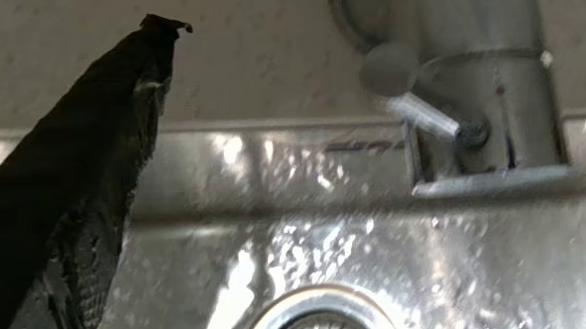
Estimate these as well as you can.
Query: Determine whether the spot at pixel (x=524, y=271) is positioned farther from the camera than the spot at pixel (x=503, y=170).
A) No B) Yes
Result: B)
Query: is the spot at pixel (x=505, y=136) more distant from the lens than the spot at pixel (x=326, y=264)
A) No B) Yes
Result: A)
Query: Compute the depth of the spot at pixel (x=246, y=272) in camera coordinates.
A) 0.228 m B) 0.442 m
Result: B)
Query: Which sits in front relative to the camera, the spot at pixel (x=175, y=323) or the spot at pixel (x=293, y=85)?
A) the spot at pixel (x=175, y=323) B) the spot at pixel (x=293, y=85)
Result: B)
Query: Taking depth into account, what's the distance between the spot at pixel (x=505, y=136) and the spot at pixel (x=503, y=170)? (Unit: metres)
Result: 0.010 m.
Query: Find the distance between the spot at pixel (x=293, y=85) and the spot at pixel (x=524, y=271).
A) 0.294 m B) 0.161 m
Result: A)
